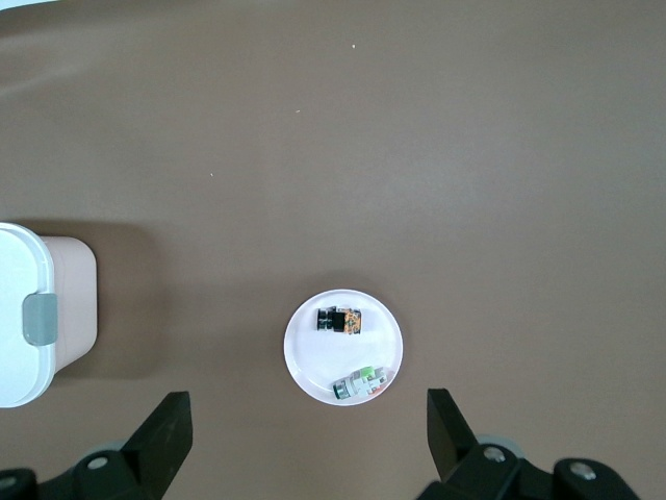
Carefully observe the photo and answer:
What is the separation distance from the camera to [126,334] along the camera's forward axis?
2.153ft

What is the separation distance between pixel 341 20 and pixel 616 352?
0.663 metres

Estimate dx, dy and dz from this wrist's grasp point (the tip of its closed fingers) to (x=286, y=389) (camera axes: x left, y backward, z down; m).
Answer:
(0.068, -0.486, 0.162)

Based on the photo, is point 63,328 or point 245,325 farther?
point 245,325

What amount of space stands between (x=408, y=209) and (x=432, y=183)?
0.054m

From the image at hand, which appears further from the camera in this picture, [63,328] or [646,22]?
[646,22]

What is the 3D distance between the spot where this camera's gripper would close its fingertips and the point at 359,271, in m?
0.471

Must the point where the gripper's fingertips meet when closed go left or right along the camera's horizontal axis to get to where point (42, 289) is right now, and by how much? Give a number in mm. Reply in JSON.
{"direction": "left", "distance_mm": 358}

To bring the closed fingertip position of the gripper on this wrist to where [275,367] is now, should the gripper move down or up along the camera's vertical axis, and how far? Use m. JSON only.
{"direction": "down", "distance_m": 0.126}

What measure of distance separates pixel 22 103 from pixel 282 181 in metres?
0.439

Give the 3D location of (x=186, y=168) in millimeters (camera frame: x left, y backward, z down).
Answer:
(235, -634, -132)

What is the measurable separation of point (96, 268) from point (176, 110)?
28.4 centimetres

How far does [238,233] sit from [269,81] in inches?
9.45

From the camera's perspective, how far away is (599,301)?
0.615 m

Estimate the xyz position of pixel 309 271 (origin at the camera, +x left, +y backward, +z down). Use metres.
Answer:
(0.041, -0.636, 0.031)

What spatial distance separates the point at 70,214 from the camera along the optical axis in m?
0.648

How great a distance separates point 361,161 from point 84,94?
45.4 cm

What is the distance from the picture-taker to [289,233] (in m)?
0.634

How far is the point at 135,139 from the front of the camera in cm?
63.6

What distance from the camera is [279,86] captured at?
0.619 meters

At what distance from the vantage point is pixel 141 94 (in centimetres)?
63.1

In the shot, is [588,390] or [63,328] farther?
[588,390]

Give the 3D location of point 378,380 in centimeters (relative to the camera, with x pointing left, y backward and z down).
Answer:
(-6.5, -60.6, 19.4)

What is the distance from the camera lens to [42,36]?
632 millimetres

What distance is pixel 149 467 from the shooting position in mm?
117
